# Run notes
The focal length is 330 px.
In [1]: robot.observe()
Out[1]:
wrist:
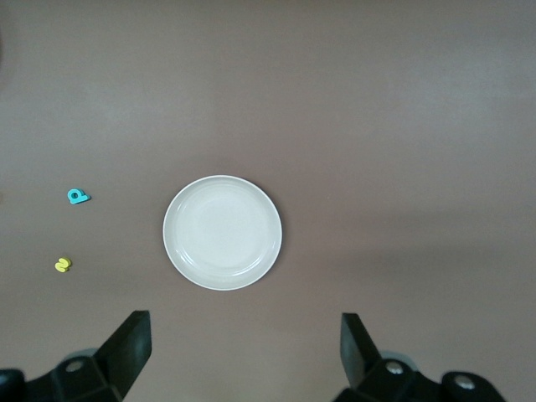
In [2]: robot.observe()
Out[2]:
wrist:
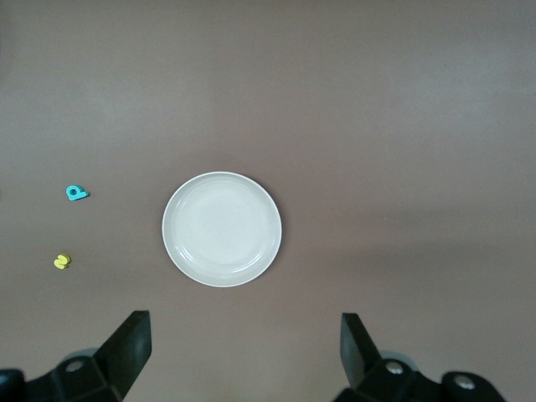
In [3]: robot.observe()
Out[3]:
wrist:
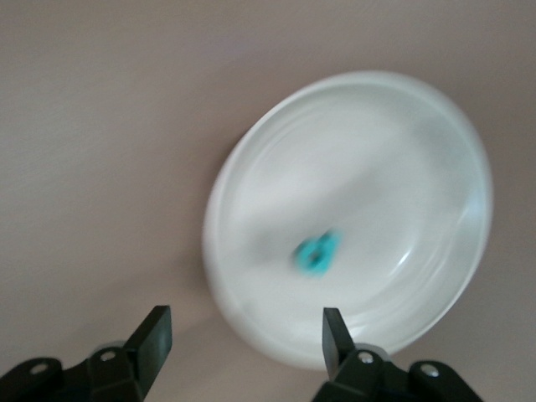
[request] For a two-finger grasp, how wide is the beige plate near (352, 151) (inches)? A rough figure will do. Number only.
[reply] 9
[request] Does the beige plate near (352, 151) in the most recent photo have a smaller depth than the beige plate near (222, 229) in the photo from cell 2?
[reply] Yes
